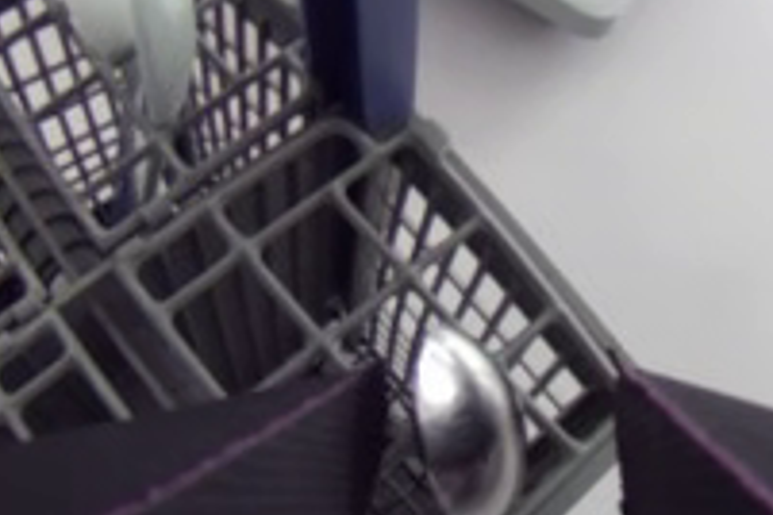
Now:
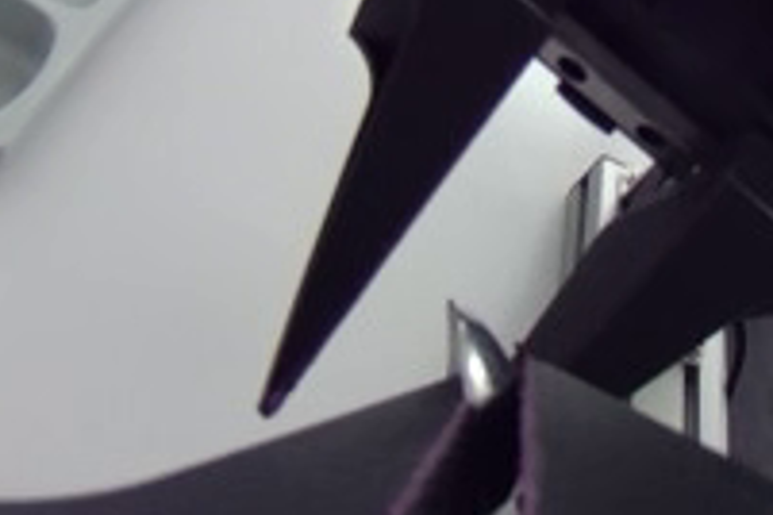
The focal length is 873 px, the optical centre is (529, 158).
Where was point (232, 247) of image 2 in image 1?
out of view
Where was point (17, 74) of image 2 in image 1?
out of view
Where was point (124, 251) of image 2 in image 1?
[747, 156]
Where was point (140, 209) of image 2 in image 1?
[758, 108]
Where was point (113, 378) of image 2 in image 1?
[743, 309]
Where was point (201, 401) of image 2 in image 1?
out of view
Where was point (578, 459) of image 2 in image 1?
on the gripper
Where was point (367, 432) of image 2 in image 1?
on the gripper
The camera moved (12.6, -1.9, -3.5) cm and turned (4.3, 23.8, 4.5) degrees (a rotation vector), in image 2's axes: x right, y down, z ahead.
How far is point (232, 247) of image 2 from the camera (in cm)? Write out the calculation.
Same point in image 1: out of view, so can't triangulate
Estimated depth ≈ 38.4 cm
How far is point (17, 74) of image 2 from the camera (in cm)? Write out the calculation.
Same point in image 1: out of view, so can't triangulate
Estimated depth ≈ 37.0 cm
